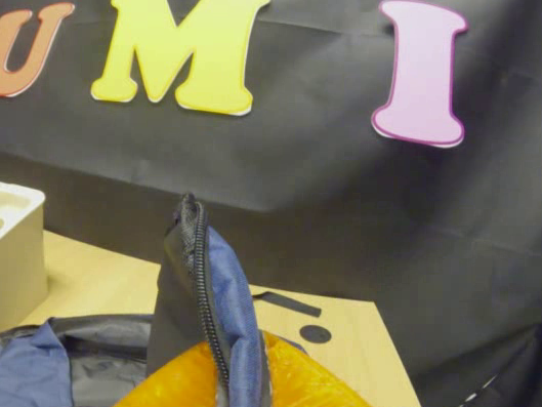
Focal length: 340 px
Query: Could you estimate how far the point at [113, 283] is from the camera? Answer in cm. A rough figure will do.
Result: about 56 cm
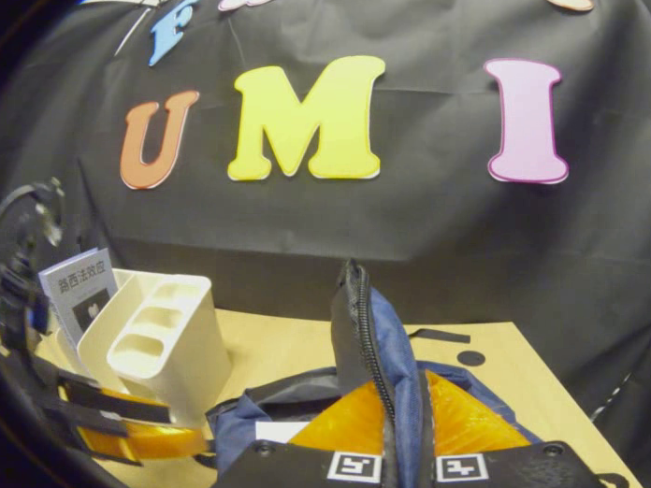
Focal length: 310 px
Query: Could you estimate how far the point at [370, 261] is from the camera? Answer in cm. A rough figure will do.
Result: about 62 cm
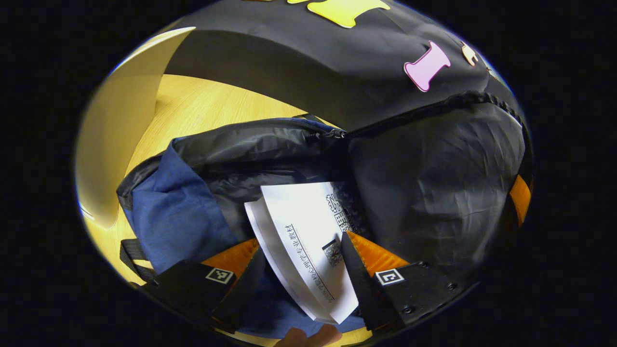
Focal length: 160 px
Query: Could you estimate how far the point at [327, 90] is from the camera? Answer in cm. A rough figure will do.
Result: about 37 cm
